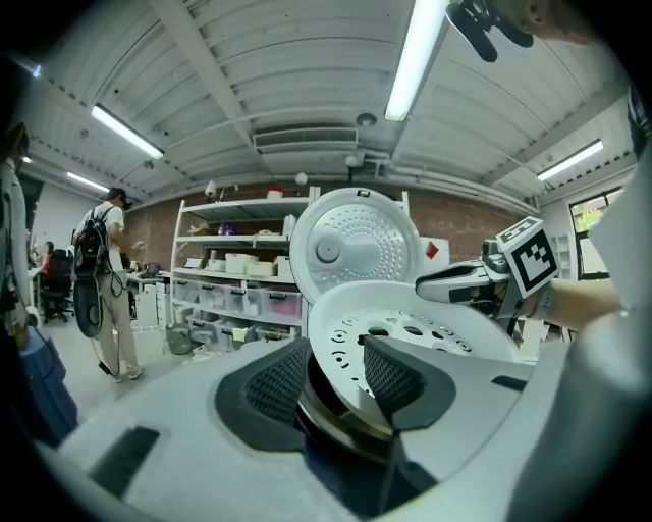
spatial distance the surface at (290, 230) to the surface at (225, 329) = 125 centimeters
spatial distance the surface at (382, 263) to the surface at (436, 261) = 156 centimeters
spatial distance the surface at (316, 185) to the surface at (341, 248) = 224 centimeters
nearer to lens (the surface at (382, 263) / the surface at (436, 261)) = the surface at (382, 263)
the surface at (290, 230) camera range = 161 centimeters
